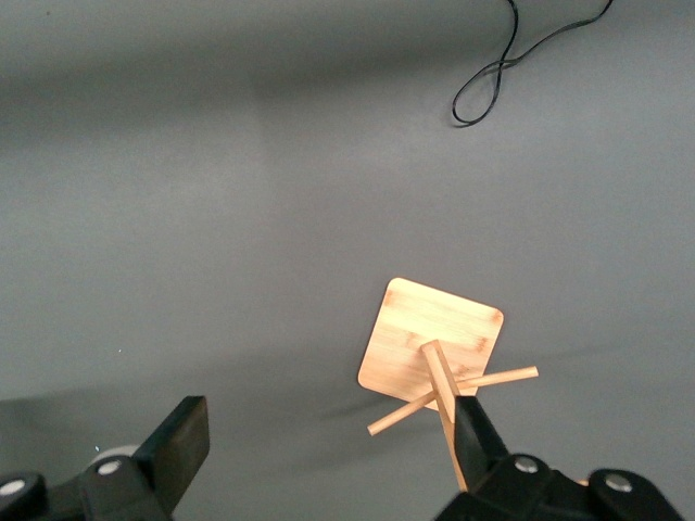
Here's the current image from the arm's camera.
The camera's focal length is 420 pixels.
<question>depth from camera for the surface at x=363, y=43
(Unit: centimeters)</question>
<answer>Close to 54 cm.</answer>
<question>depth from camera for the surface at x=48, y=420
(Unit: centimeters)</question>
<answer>Close to 63 cm.</answer>
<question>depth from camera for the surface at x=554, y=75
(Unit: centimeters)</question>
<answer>Close to 53 cm.</answer>
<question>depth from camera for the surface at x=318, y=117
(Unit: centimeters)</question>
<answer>Close to 55 cm.</answer>
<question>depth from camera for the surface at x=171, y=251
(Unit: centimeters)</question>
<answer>Close to 59 cm.</answer>
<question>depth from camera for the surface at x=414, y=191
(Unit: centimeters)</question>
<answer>Close to 56 cm.</answer>
